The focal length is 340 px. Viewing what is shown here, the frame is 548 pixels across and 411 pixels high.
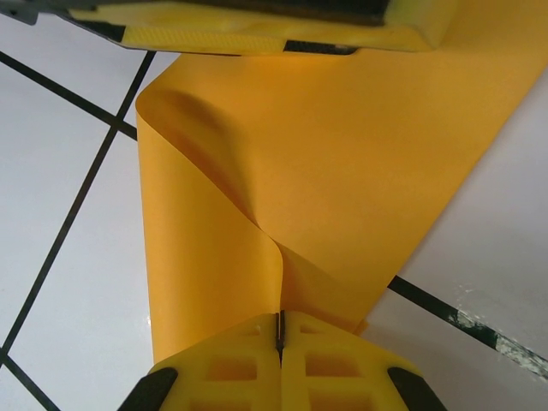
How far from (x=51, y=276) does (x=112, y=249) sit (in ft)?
0.098

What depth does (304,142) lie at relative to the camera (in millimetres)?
99

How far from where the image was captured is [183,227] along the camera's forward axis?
105 mm

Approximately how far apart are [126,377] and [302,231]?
7.7 centimetres

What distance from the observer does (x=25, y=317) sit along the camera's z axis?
0.420 ft

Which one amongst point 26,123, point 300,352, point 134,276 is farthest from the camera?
point 26,123

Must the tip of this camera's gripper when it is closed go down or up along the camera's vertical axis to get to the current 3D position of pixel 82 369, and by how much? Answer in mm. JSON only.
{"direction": "down", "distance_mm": 22}

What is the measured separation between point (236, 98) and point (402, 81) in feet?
0.159

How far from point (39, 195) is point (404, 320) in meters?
0.138

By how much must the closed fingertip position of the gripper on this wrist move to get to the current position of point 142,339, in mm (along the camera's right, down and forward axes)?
(-45, 9, 18)

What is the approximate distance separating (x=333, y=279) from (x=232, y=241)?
3.2cm

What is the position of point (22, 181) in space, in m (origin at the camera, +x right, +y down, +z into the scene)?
(-0.101, -0.011, 0.135)

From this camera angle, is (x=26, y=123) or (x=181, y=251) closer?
(x=181, y=251)

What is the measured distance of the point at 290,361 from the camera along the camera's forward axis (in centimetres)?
6.5

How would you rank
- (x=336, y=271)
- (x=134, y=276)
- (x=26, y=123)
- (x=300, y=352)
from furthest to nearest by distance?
(x=26, y=123), (x=134, y=276), (x=336, y=271), (x=300, y=352)

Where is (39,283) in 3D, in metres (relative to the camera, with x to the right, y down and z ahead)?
(-0.089, 0.028, 0.127)

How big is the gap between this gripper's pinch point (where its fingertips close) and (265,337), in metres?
0.019

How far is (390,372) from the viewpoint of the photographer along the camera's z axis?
6.1 centimetres

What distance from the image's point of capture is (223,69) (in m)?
0.108

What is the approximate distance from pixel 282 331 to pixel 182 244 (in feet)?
0.143

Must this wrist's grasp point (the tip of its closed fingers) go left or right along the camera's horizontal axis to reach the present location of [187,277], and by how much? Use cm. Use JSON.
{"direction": "left", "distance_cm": 2.9}

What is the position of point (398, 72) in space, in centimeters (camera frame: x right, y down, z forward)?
(3.4, -3.7, 9.1)

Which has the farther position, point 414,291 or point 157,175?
point 157,175

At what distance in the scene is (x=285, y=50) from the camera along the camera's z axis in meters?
0.090

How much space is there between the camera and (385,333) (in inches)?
3.49

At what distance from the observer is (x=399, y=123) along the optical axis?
0.297 feet

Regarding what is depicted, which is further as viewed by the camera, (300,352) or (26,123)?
(26,123)
